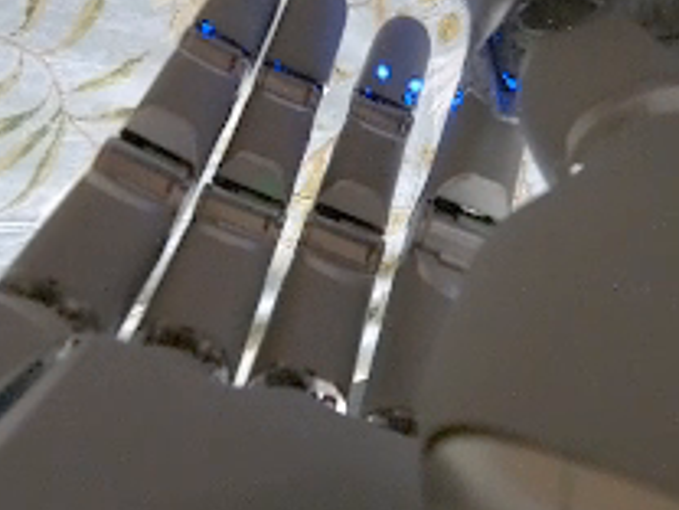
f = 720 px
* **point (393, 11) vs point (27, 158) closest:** point (27, 158)
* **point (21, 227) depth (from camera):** 563 mm
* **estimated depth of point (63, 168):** 554 mm
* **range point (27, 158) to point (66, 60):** 77 mm
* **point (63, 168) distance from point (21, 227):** 55 mm
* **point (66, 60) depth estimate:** 504 mm
